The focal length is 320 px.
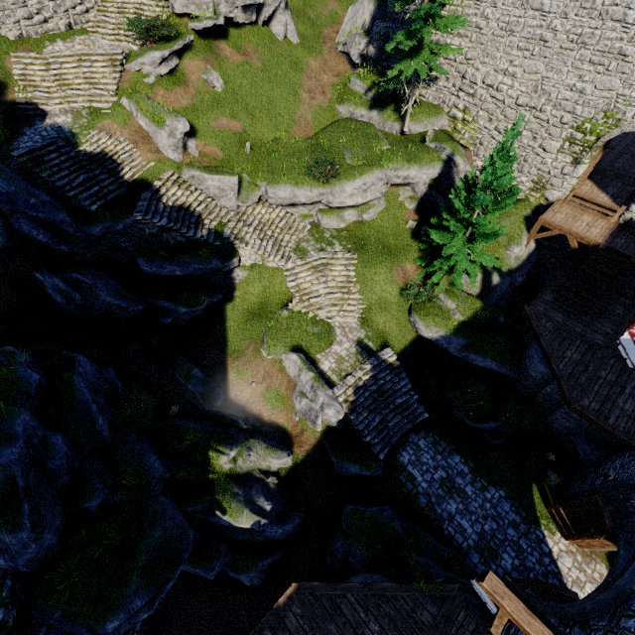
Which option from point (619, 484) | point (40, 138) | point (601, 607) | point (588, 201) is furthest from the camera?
point (588, 201)

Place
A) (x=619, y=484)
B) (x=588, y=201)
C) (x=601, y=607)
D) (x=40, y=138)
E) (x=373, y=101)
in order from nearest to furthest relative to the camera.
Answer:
(x=601, y=607), (x=619, y=484), (x=40, y=138), (x=588, y=201), (x=373, y=101)

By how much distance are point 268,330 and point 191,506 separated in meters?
8.51

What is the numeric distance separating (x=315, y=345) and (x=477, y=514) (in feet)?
35.7

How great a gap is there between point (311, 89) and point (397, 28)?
6.26 metres

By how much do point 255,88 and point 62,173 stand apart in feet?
40.1

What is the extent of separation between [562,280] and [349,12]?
22.6 meters

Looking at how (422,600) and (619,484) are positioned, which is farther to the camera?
(619,484)

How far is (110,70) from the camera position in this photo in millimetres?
17016

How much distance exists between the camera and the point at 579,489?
13484 mm

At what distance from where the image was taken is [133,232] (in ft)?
51.9

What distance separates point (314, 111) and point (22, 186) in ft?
55.0

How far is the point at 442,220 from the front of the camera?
1697 centimetres

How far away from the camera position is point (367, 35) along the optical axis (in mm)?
21156

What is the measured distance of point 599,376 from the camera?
1422 centimetres

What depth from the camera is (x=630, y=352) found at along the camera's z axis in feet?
35.2

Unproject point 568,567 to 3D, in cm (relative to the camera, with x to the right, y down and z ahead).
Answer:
(1062, 1057, 1345)

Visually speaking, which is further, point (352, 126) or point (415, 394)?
point (352, 126)

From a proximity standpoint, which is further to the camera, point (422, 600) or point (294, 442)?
point (294, 442)

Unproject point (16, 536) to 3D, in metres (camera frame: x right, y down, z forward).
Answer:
(-7.91, 5.75, 8.34)

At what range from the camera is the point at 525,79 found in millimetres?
17031

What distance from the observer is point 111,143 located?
16.6m

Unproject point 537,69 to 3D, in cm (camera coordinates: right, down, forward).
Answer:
(1140, -1284, 1647)
